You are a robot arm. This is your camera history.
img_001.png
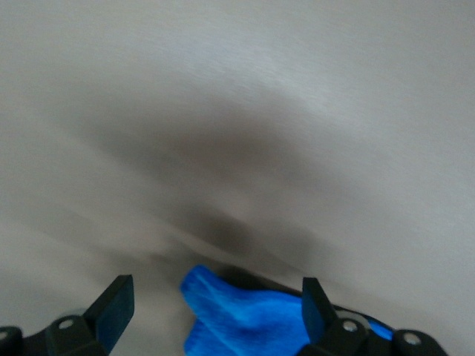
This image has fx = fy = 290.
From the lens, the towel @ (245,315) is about 17.1 cm away.
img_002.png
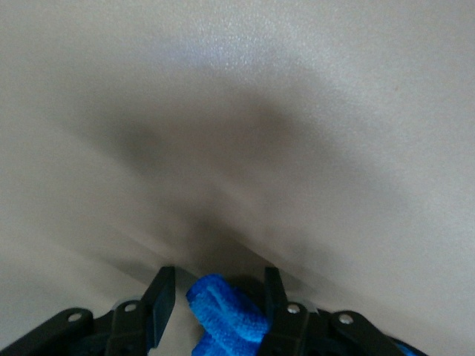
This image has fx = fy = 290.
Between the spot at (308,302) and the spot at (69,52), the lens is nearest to the spot at (69,52).
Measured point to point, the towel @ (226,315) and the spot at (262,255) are 3.4 cm apart.
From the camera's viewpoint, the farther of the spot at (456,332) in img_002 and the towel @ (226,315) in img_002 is the spot at (456,332) in img_002.
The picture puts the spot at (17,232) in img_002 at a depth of 15.0 cm.
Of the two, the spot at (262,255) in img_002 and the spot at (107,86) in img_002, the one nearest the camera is the spot at (107,86) in img_002.
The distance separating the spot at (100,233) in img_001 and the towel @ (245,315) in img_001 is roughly 10.0 cm.
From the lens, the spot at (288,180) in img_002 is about 13.7 cm away.
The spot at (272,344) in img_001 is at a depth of 17.4 cm.
